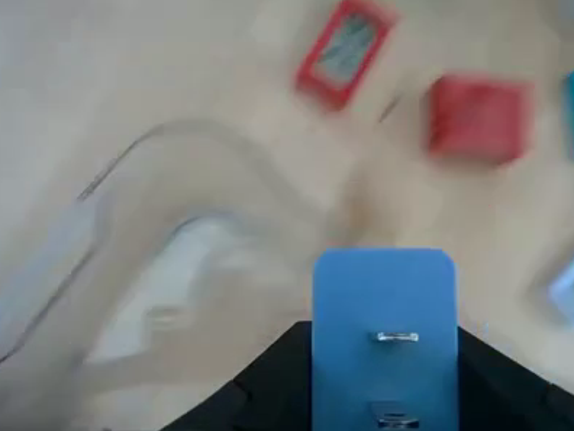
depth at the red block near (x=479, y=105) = 28.5 cm.
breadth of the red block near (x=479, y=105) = 6.1 cm.
